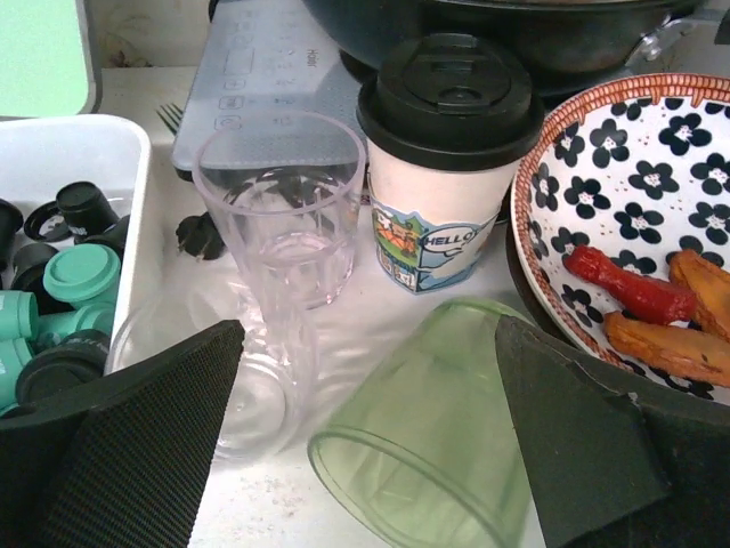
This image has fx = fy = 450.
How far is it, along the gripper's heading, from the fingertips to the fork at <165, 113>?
around 27.1 cm
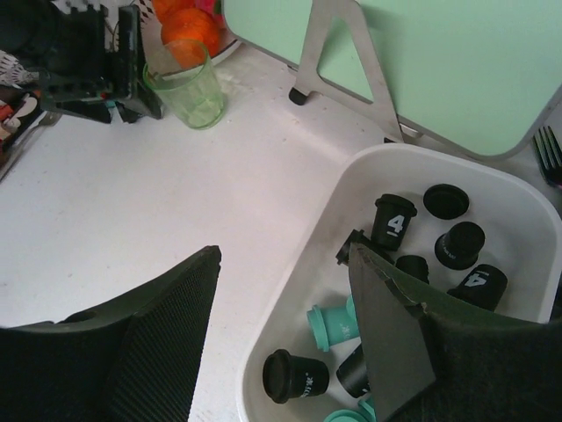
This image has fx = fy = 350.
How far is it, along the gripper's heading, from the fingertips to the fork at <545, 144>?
around 16.5 cm
